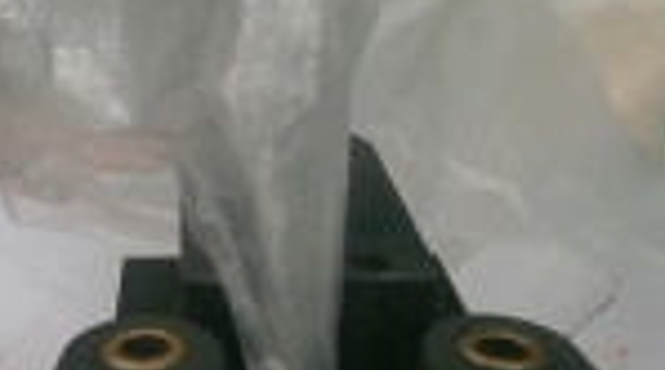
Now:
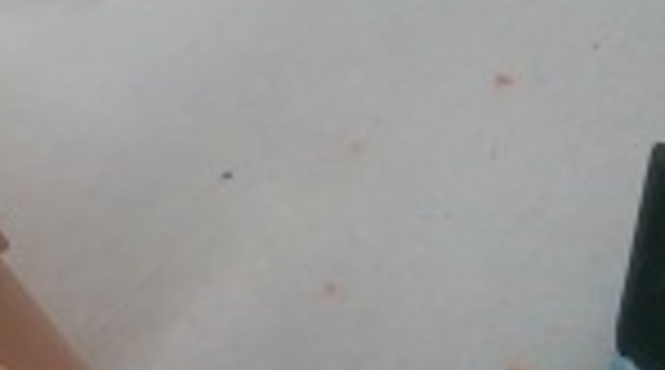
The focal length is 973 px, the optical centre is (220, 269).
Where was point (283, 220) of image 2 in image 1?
out of view
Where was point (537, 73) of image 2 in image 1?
out of view
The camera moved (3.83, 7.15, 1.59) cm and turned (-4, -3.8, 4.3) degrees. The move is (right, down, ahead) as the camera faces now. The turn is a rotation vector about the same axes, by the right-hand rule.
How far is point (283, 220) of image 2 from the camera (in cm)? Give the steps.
Same point in image 1: out of view, so can't triangulate
Depth by eye ≈ 20.7 cm
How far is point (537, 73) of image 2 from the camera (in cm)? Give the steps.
Same point in image 1: out of view, so can't triangulate
Depth by eye ≈ 20.5 cm
